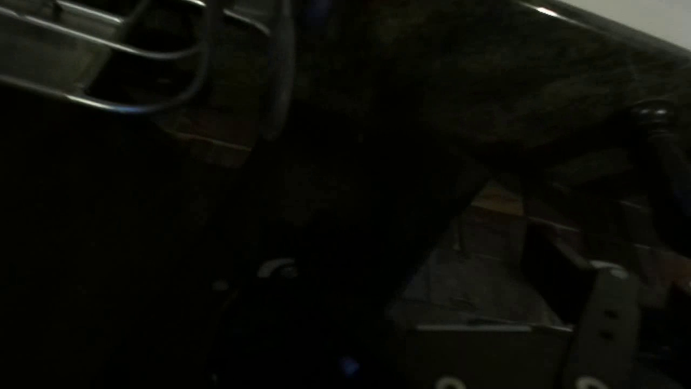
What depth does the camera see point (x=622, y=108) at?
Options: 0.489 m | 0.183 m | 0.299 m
0.299 m
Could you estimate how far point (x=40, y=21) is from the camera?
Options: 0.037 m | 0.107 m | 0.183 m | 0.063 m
0.183 m
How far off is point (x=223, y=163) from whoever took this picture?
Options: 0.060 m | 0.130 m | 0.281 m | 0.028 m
0.281 m
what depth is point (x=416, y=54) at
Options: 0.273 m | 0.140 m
0.273 m
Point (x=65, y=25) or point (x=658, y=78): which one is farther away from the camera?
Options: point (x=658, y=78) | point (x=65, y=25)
point (x=658, y=78)
